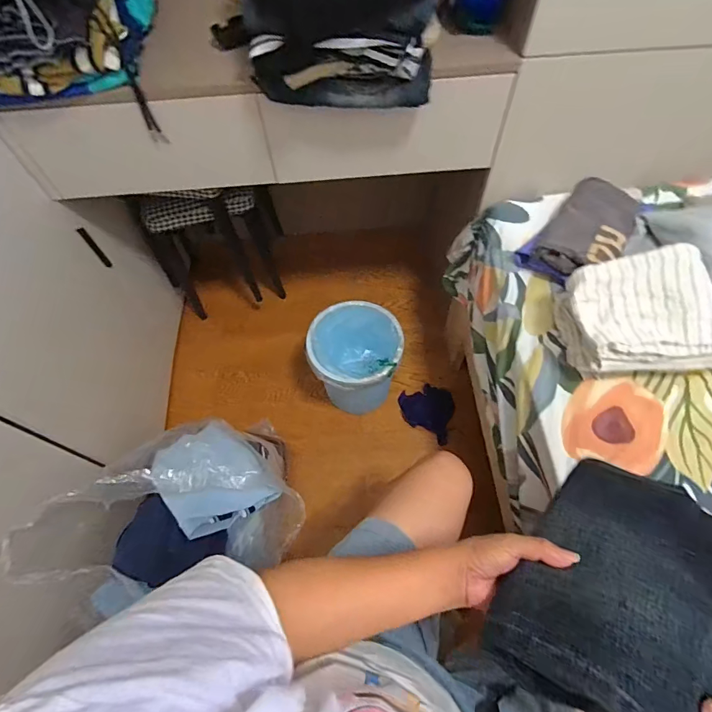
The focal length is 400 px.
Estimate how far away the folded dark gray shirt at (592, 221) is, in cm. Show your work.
Edges: (622, 189), (558, 272)
True size ~ 18.8 cm
Size in the image = sqrt((622 - 558)**2 + (272 - 189)**2) = 105 px
Distance from the camera = focal length * true size / size in the image = 400 * 18.8 / 105 = 71.6 cm
